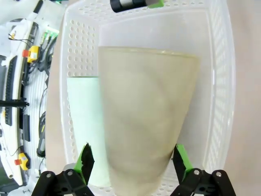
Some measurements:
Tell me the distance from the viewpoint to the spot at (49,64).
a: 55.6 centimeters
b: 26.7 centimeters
a: 55.6 centimeters

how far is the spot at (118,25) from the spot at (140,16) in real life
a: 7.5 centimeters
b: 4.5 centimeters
b: 4.5 centimeters

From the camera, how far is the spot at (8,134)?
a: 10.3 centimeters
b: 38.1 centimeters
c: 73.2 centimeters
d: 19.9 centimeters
c: 73.2 centimeters

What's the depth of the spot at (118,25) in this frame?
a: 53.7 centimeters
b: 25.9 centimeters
b: 25.9 centimeters

